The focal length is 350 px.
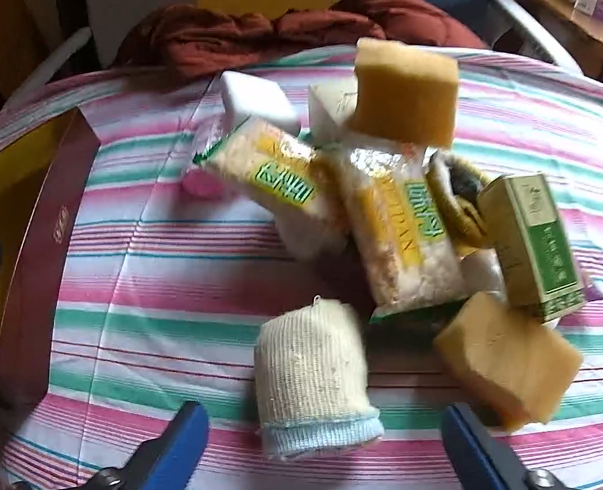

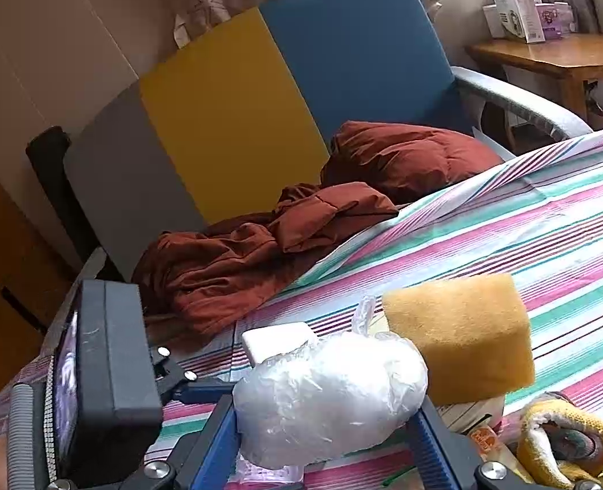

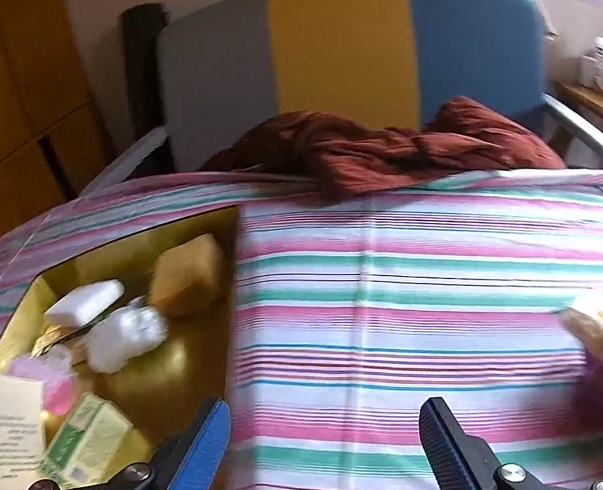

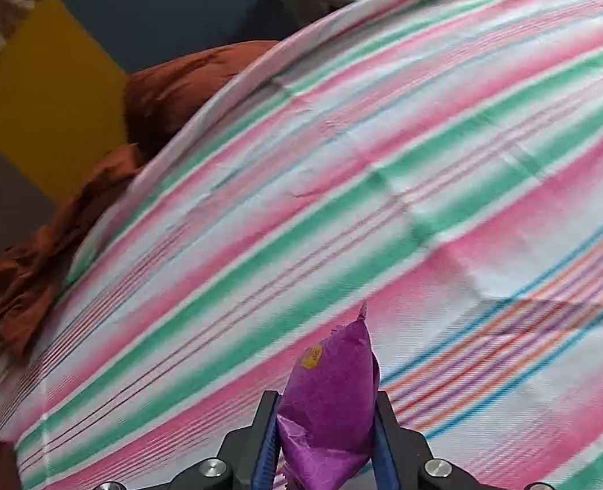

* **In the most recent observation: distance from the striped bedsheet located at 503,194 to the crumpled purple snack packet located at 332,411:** 0.131 m
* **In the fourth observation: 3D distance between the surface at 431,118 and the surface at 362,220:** 0.083 m
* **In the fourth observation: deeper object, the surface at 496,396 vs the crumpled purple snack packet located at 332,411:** the surface at 496,396
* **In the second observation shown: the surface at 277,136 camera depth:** 0.853 m
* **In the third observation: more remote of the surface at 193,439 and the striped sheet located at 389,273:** the striped sheet located at 389,273
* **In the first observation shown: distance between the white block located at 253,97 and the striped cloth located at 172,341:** 0.200 m
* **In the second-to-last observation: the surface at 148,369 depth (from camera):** 0.258 m
